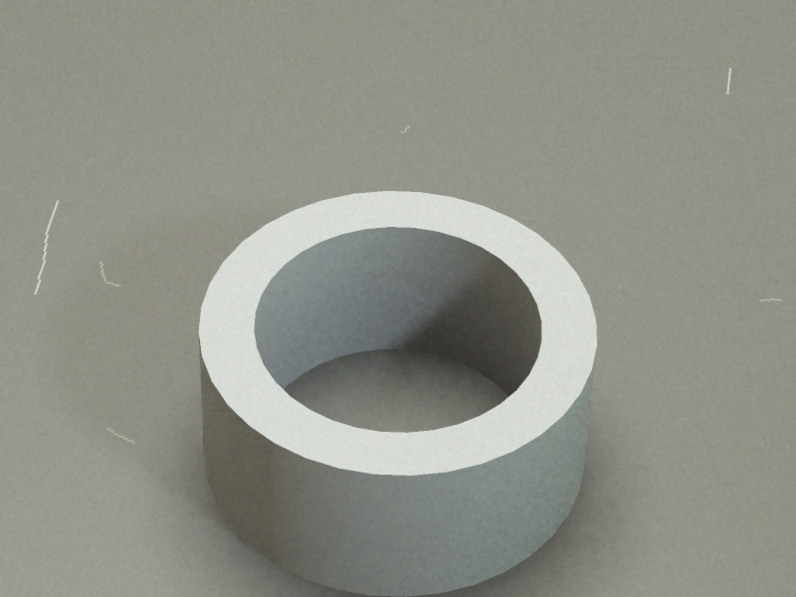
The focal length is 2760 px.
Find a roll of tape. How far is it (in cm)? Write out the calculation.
Pixel: (396, 483)
Endpoints: (201, 394), (591, 394)
Size in pixels = 591 - 201 = 390 px
Real size: about 10.2 cm
Distance = focal length * real size / size in pixels = 2760 * 10.2 / 390 = 72.2 cm
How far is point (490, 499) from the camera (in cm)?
70.6
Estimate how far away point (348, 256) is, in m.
0.759
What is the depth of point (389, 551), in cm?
71.1
